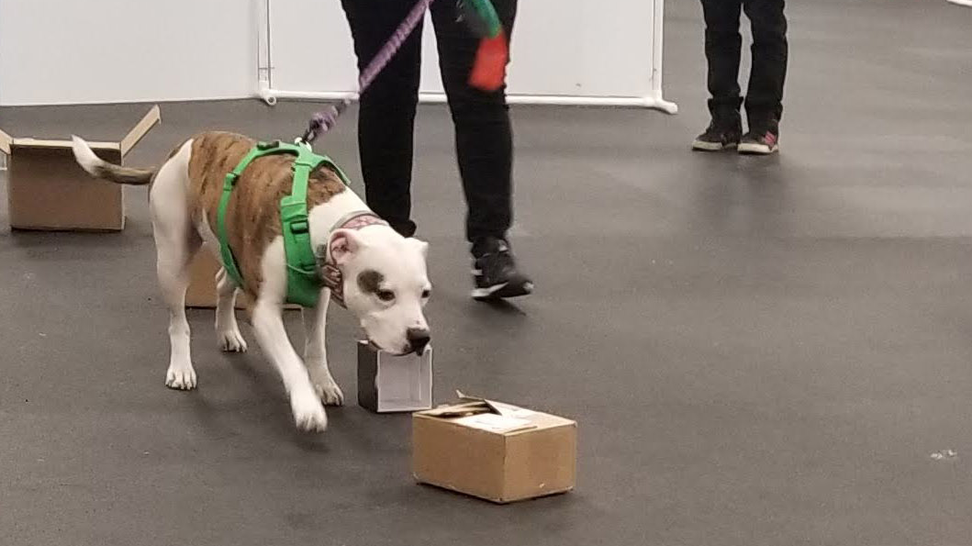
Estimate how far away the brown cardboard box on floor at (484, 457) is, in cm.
295.5
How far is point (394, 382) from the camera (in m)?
3.414
